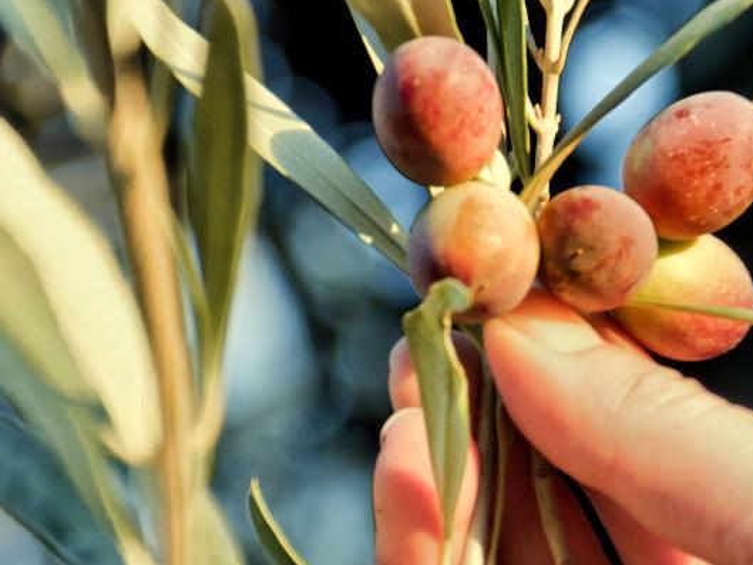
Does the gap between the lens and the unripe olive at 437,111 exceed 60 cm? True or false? False
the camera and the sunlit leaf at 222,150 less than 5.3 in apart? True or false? False
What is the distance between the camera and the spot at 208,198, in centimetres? Around 29.5 cm
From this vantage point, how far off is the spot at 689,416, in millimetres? Around 451 mm
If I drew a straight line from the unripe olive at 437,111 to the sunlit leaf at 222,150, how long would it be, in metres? Around 0.083 m
